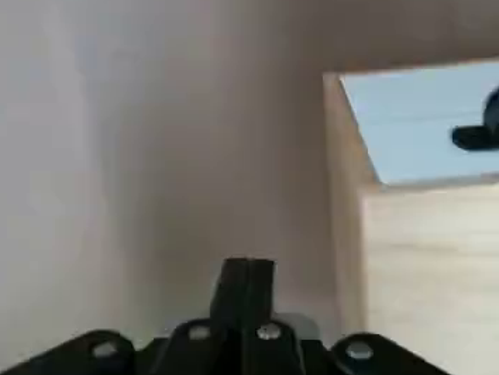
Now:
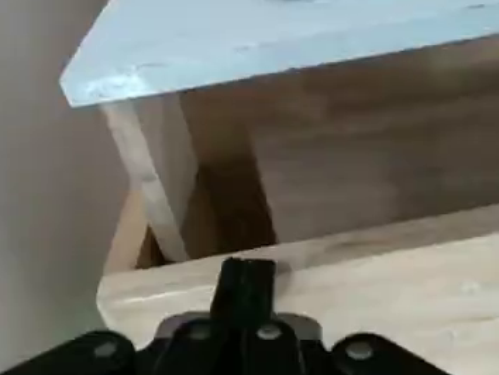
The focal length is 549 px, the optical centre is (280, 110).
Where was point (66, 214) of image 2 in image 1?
[201, 195]
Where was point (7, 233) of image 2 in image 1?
[150, 206]
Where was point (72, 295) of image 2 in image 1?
[185, 265]
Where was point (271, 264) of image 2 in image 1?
on the gripper
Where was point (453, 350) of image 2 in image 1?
out of view
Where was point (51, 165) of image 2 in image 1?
[201, 153]
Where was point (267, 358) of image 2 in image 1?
on the gripper
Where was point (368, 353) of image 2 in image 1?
on the gripper
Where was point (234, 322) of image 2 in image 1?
on the gripper
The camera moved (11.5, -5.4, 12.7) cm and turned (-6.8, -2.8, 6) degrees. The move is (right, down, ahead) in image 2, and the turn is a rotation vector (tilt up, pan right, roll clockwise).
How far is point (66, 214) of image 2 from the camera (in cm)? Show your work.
Same point in image 1: (201, 195)
Lens distortion: small
Corrected for the turn = (201, 195) rotated by (6.8, 2.8, -6) degrees = (235, 135)
Parallax in x = 235 - 66 = 169 px
Pixels from centre = 235 - 280 = -45 px
Depth = (focal length * move right - pixels from centre * move ahead) / parallax = (549 * 11.5 - (-45) * 12.7) / 169 = (6313.5 - (-571.5)) / 169 = 6885 / 169 = 40.7 cm
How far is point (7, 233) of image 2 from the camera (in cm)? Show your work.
Same point in image 1: (150, 206)
Lens distortion: small
Corrected for the turn = (150, 206) rotated by (6.8, 2.8, -6) degrees = (187, 151)
Parallax in x = 187 - 7 = 180 px
Pixels from centre = 187 - 280 = -93 px
Depth = (focal length * move right - pixels from centre * move ahead) / parallax = (549 * 11.5 - (-93) * 12.7) / 180 = (6313.5 - (-1181.1)) / 180 = 7494.6 / 180 = 41.6 cm
